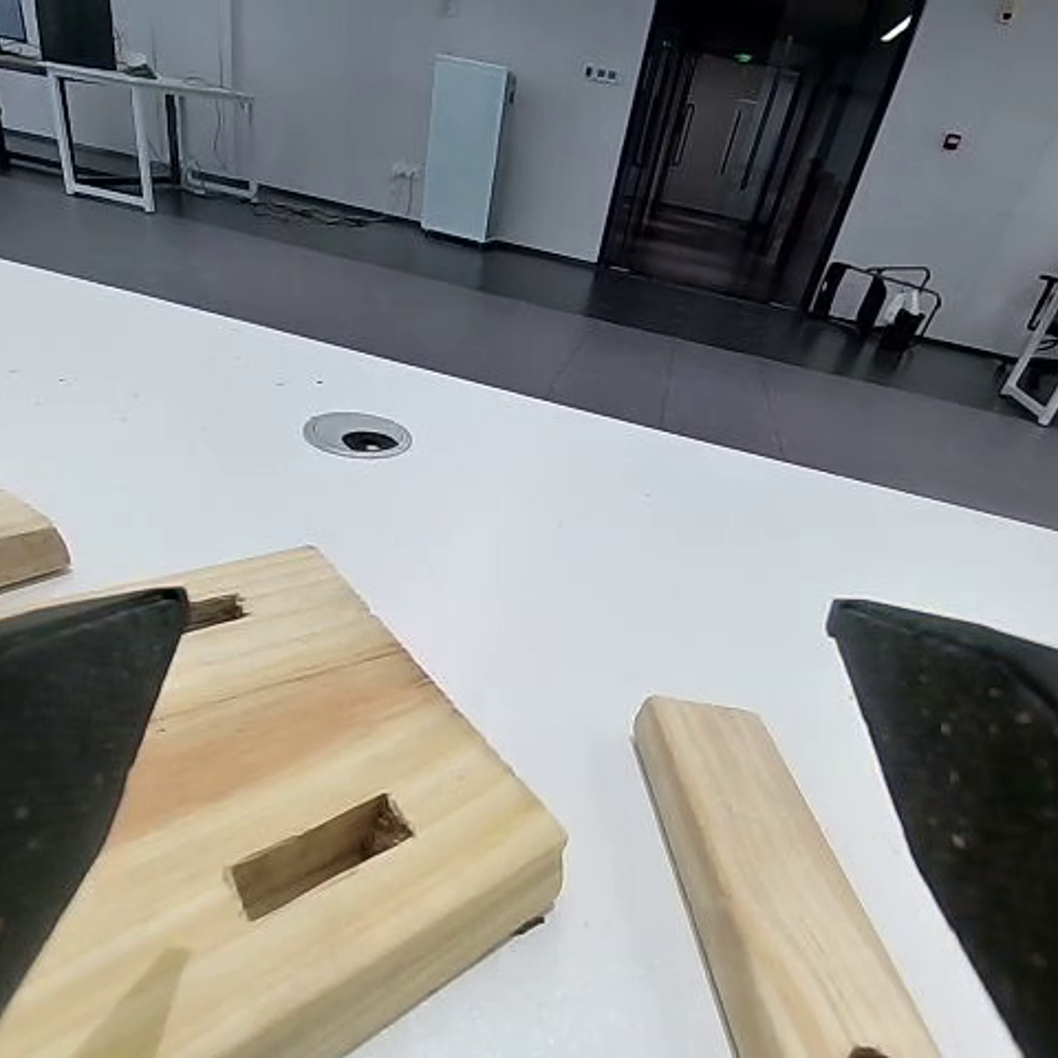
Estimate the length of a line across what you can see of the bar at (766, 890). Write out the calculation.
Actual size ~ 3.4 cm
Edge pixels: (693, 927), (835, 856)
Size in pixels = sqrt((835 - 693)**2 + (927 - 856)**2) = 159 px
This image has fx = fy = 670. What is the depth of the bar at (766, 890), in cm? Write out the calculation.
Distance from the camera = focal length * actual size / size in pixels = 670 * 3.4 / 159 = 14.3 cm
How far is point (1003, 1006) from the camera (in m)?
0.061
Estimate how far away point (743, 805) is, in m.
0.151
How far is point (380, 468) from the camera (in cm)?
28.9
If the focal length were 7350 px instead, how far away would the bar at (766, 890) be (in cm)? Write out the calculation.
Distance from the camera = focal length * actual size / size in pixels = 7350 * 3.4 / 159 = 157.2 cm
